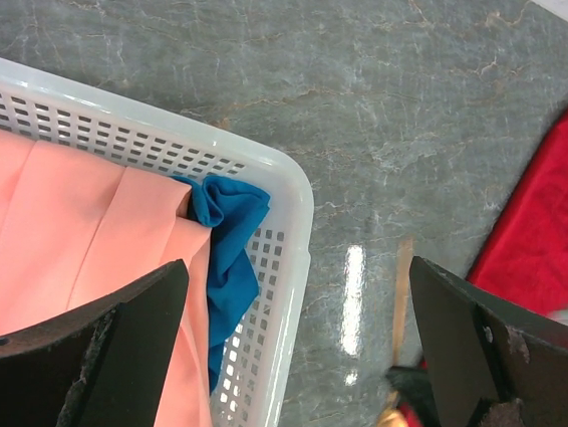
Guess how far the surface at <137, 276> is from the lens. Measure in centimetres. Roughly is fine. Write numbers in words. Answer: Twenty-two centimetres
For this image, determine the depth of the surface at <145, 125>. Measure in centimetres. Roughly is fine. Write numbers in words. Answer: Twenty-three centimetres
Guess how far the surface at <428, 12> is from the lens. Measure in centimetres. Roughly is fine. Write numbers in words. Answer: Forty-six centimetres
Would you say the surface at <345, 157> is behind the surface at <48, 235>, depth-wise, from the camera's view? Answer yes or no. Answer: Yes
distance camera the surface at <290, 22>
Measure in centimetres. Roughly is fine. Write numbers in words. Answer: Thirty-eight centimetres
